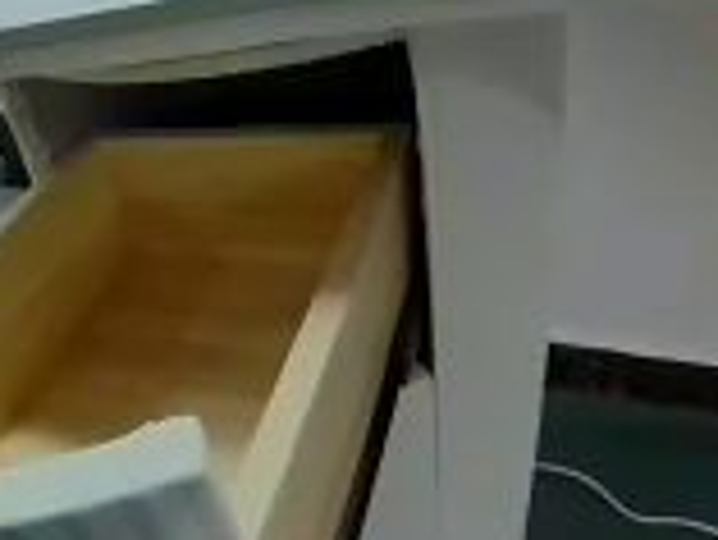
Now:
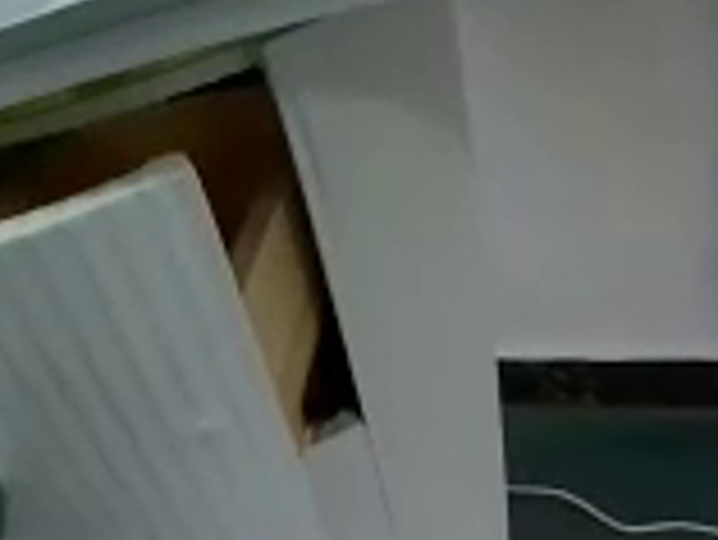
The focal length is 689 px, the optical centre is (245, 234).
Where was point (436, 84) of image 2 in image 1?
[542, 81]
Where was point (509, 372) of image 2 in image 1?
[556, 355]
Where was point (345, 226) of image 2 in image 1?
[450, 197]
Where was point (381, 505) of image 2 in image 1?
[432, 454]
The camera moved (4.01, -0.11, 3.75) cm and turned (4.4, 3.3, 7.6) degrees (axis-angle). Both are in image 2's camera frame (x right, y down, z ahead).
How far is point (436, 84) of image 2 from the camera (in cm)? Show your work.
Same point in image 1: (542, 81)
Lens distortion: too large to triangulate
Estimated depth ≈ 37.8 cm
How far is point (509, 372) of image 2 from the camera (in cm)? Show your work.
Same point in image 1: (556, 355)
Lens distortion: too large to triangulate
Estimated depth ≈ 95.3 cm
